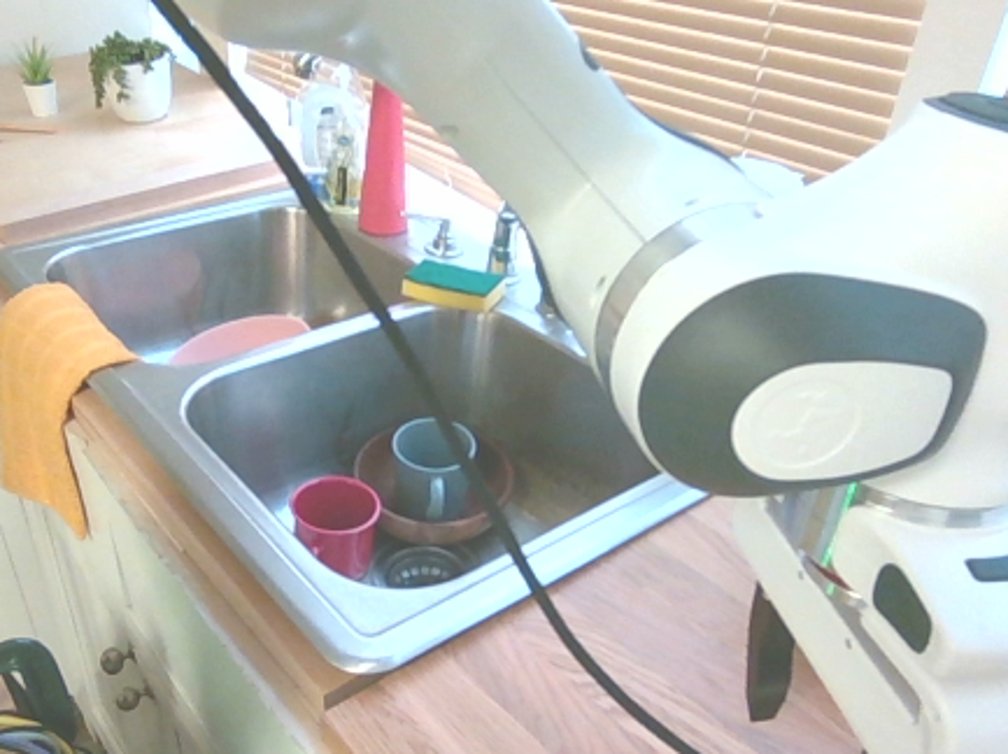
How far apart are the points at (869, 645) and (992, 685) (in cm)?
6.1
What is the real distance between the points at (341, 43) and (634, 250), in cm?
13.1
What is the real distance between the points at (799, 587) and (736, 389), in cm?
19.9
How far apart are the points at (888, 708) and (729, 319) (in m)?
0.201
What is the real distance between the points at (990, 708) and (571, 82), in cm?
27.2
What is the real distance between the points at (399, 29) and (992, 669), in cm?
29.4
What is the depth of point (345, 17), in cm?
23.9
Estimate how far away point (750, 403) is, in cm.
28.6
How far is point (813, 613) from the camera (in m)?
0.430
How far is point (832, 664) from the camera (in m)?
0.416
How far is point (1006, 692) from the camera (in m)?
0.328
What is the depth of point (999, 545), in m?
0.338
